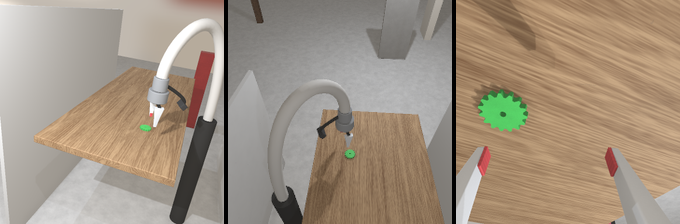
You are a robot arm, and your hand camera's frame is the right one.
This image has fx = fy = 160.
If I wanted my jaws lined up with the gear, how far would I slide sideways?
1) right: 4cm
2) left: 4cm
2
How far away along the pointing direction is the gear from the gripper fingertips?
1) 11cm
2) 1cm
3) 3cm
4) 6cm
4
